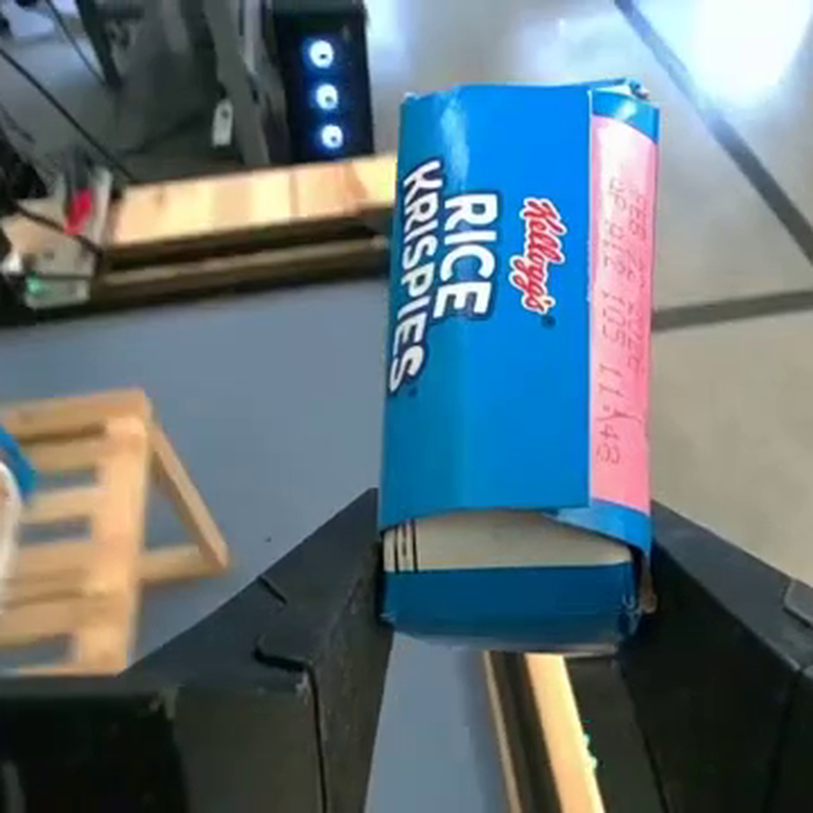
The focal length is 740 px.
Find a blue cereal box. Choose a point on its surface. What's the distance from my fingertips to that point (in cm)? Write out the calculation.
Where the fingertips would meet: pixel (517, 527), depth ≈ 10.9 cm
Blue cereal box: pixel (513, 520), depth ≈ 8.9 cm
Ahead = object depth − fingertip depth = 8.9 − 10.9 = -2.0 cm
Right of the fingertips ≈ -0.2 cm
Down from the fingertips ≈ -0.4 cm
Total distance = √(ahead² + right² + down²) = √((-2.0)² + (-0.2)² + (-0.4)²) = 2.0 cm
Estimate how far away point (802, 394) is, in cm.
161.2
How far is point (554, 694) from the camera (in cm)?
42.2
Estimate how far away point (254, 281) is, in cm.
65.6
